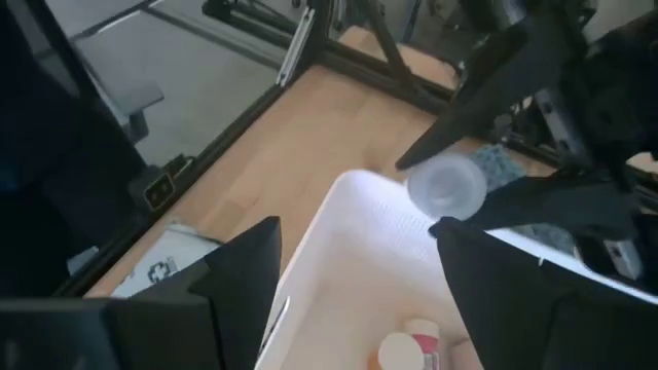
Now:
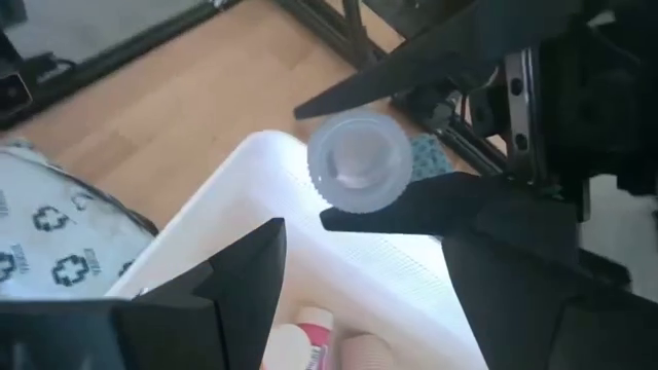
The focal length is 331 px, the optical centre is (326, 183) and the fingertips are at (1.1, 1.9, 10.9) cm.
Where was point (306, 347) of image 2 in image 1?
[420, 355]
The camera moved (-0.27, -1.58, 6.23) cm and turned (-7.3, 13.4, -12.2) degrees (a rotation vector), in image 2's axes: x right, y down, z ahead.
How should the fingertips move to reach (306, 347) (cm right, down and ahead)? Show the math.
Same point in image 1: (420, 355)
Lens distortion: small
With the camera's turn undone = (420, 355) rotated by (7.3, -13.4, 12.2) degrees = (307, 308)
Shift in y = 308 - 347 = -39 px
Pixels from centre = 308 - 183 = 125 px
Depth = (focal length * move down - pixels from centre * move ahead) / shift = (331 * (-1.58) - 125 * 6.23) / (-39) = (-522.98 - 778.75) / (-39) = -1301.73 / (-39) = 33.4 cm
Right of the camera = (x - centre x) * depth / focal length = (306 - 326) * 33.4 / 331 = -2.0 cm
Down from the camera = (y - centre y) * depth / focal length = (347 - 183) * 33.4 / 331 = 16.5 cm
Offset = (right, down, depth) - fingertips = (-2.0, 16.5, 33.4) - (1.1, 1.9, 10.9) = (-3.1, 14.6, 22.5) cm
Would the fingertips close on that exact spot? no
